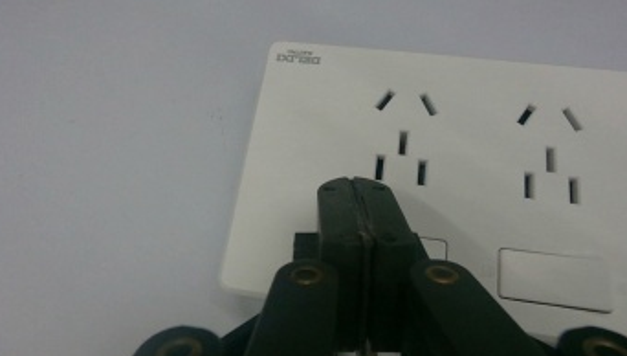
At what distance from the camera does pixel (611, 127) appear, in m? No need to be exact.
0.12 m
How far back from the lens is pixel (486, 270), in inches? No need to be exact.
4 in
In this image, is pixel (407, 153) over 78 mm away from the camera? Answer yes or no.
yes
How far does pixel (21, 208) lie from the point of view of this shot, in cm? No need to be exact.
15 cm
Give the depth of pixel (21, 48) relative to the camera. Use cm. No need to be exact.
18 cm
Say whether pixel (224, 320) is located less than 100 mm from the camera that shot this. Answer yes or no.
no
